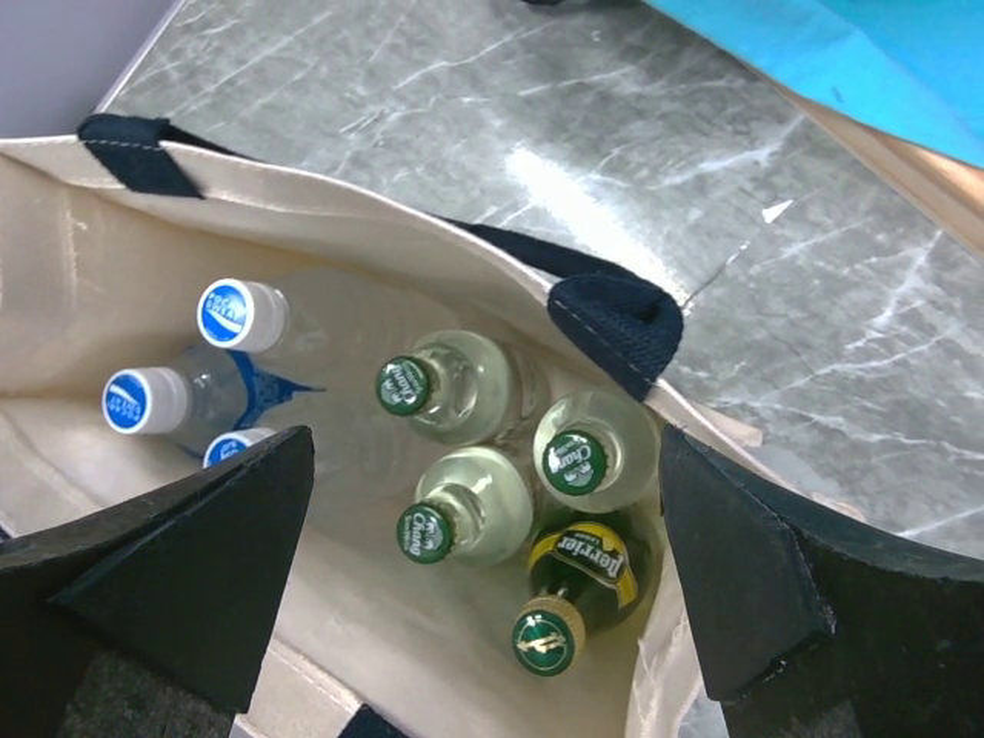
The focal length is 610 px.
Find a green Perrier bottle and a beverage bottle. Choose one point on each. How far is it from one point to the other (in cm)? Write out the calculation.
Green Perrier bottle: at (589, 568), depth ~ 28.0 cm
Beverage bottle: at (595, 442), depth ~ 24.8 cm
Offset across the image ~ 6.3 cm
Depth offset = 28.0 - 24.8 = 3.2 cm
Straight-line distance = sqrt(offset across the image**2 + depth offset**2) = sqrt(6.3**2 + 3.2**2) = 7.1 cm
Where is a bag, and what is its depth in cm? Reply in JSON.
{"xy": [125, 216], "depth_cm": 26.6}
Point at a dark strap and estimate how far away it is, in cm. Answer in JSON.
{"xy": [612, 314], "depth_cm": 16.1}
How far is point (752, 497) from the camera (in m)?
0.096
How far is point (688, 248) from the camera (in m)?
0.402
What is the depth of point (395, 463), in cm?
33.1
